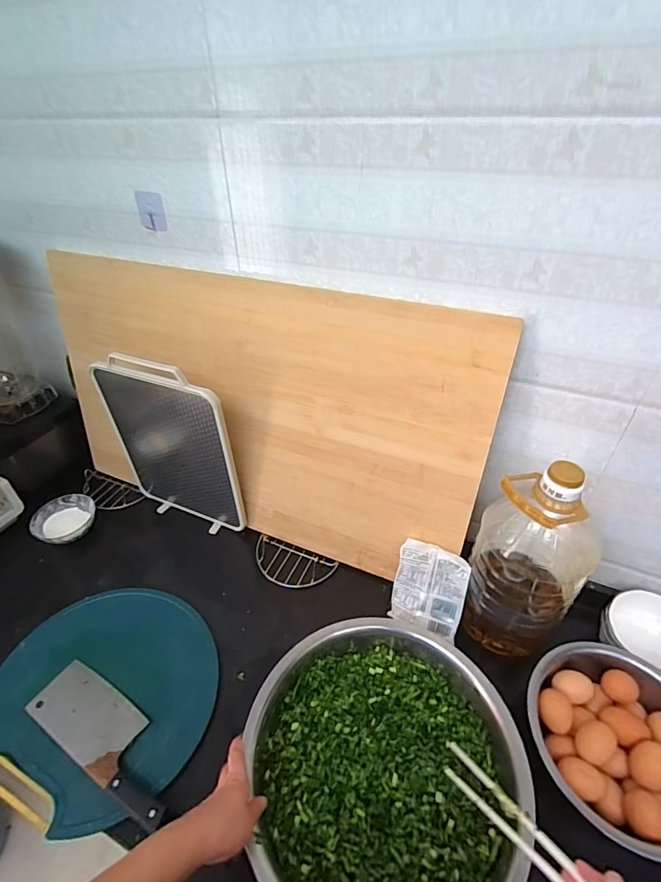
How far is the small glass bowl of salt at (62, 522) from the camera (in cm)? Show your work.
Endpoints: (31, 535), (94, 503)
Actual span ≈ 15.2 cm
Span in the image = √((94 - 31)² + (535 - 503)²) = 71 px
Focal length ≈ 420 px
Distance from the camera = focal length · actual span / span in the image = 420 · 15.2 / 71 = 89.9 cm
